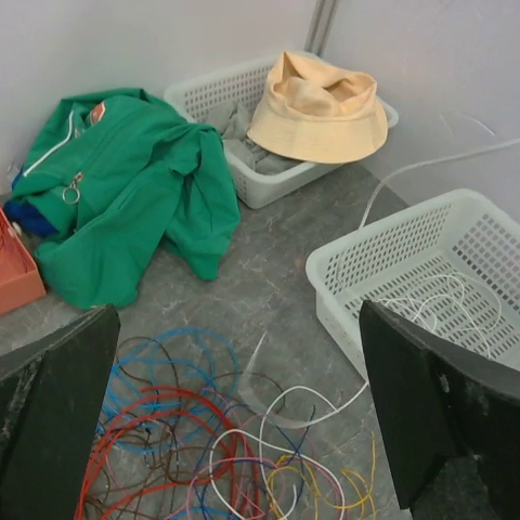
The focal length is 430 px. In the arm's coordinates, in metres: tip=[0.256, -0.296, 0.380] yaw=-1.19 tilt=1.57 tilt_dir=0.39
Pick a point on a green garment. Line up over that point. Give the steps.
Green garment: pixel (146, 170)
Going straight down, the gripper lands at: (186, 508)
Offset right in the picture ≈ -0.088 m
Offset up in the picture ≈ 0.358 m
Picture right, in the arm's axes = (cos(yaw), sin(yaw)) = (cos(-1.19), sin(-1.19)) = (0.372, -0.928)
Picture up, in the arm's axes = (-sin(yaw), cos(yaw)) = (0.928, 0.372)
Move = offset right × picture right + offset up × picture up = -0.088 × (0.372, -0.928) + 0.358 × (0.928, 0.372) = (0.299, 0.215) m
Target = tip + move = (0.256, -0.296) + (0.299, 0.215) = (0.555, -0.081) m
Length of the move = √(0.299² + 0.215²) = 0.368 m
Lined up already (within 0.02 m)? 0.368 ≥ 0.02, so no
